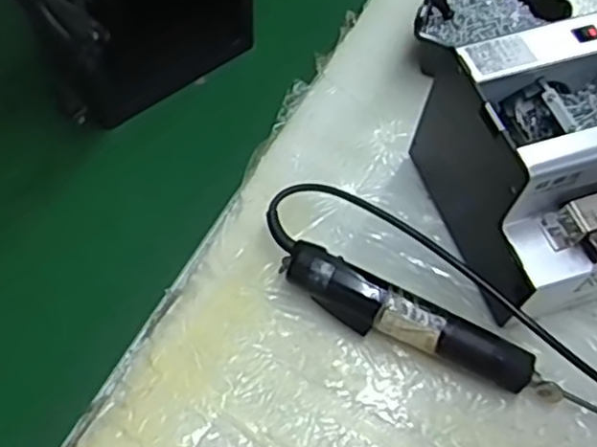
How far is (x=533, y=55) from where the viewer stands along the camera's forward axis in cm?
51.2

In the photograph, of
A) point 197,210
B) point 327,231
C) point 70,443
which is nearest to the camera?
point 70,443

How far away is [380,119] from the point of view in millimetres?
661

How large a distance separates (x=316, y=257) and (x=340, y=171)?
0.389ft

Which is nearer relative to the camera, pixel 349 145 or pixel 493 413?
pixel 493 413

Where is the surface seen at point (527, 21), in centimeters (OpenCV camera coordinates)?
(22.5, -19.9, 68.1)

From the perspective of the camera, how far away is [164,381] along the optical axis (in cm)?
50.8

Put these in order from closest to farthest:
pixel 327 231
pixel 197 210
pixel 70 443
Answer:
pixel 70 443 → pixel 327 231 → pixel 197 210

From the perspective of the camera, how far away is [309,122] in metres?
0.644

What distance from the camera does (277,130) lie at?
2.093ft

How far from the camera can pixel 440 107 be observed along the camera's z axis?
56.0 centimetres

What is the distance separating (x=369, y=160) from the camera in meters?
0.629

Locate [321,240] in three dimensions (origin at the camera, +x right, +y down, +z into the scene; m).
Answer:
(0.020, 0.015, 0.586)

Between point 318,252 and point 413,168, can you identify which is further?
point 413,168

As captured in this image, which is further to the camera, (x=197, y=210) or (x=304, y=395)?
(x=197, y=210)

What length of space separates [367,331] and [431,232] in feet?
0.393

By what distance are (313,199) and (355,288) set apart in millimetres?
107

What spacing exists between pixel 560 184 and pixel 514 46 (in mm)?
111

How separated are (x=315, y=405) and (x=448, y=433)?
0.100m

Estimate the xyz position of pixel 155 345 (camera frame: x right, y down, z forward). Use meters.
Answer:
(-0.114, 0.097, 0.527)

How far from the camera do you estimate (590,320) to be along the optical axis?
1.847ft

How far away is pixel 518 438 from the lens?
0.506 m

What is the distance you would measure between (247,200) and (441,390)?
0.748ft
